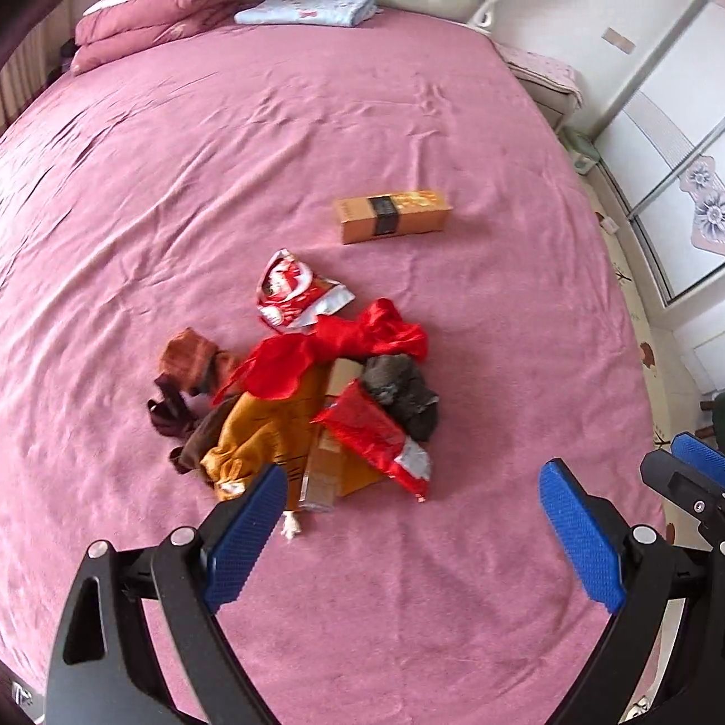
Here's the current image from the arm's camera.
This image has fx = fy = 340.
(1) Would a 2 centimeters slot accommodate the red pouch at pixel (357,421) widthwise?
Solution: no
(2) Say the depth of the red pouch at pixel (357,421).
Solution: 23.9 centimeters
